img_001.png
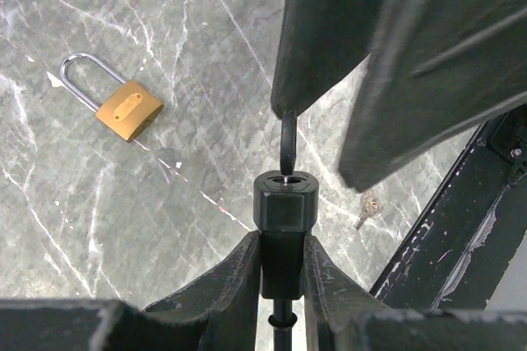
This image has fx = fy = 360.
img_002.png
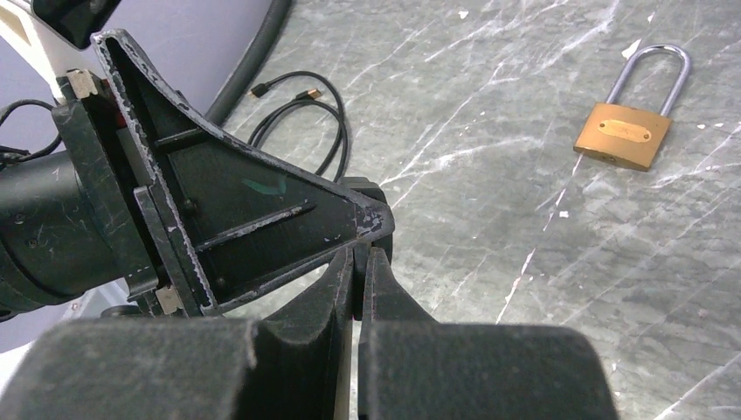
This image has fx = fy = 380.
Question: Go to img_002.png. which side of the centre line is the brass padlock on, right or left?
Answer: Right

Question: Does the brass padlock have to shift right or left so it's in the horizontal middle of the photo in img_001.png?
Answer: Right

